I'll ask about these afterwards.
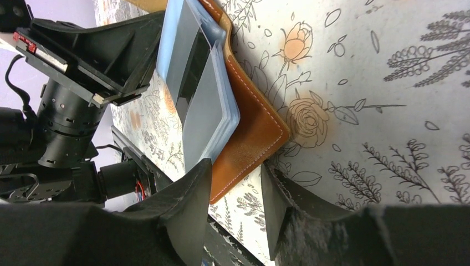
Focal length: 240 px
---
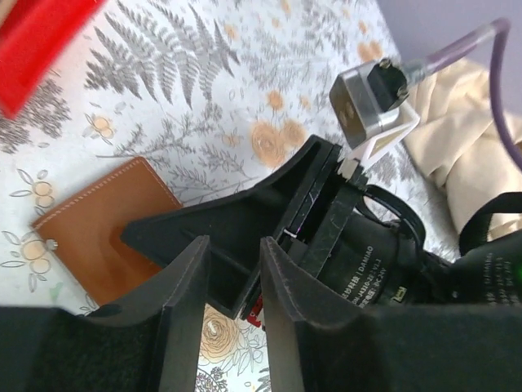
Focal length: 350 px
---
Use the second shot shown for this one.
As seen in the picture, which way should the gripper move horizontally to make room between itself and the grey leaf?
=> right
